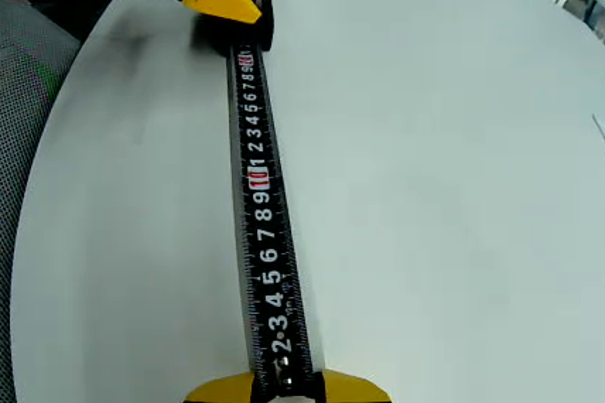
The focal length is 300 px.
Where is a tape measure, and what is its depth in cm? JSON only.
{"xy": [272, 287], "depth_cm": 11.8}
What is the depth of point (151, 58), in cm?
20.4
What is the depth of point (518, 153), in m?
0.162
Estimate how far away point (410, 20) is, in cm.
20.7
